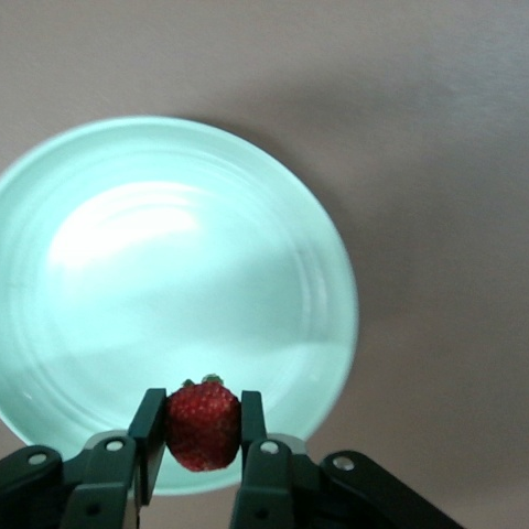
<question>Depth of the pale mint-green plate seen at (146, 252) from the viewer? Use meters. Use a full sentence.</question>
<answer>From the lens, the pale mint-green plate seen at (146, 252) is about 0.223 meters away.</answer>
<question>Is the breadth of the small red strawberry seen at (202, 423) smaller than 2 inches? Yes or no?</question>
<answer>Yes.</answer>
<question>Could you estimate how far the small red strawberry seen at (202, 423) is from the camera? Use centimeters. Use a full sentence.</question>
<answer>Looking through the camera, the small red strawberry seen at (202, 423) is about 13.9 centimeters away.</answer>
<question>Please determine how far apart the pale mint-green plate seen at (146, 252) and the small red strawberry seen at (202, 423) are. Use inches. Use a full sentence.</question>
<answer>The distance of the pale mint-green plate seen at (146, 252) from the small red strawberry seen at (202, 423) is about 4.3 inches.</answer>
